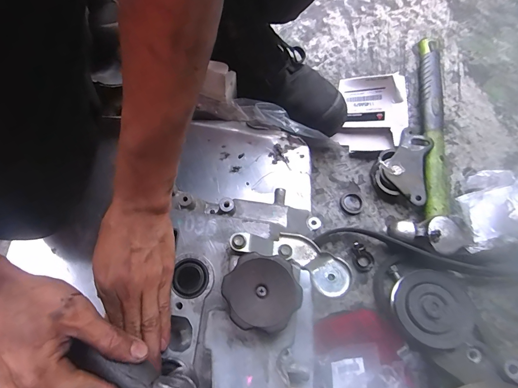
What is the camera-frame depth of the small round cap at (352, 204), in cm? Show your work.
Edge pixels: (339, 204), (363, 204)
Real size across the line of sight ~ 3.4 cm
Size in the image = 363 - 339 = 24 px
Focal length ~ 330 px
Distance = focal length * real size / size in the image = 330 * 3.4 / 24 = 46.8 cm
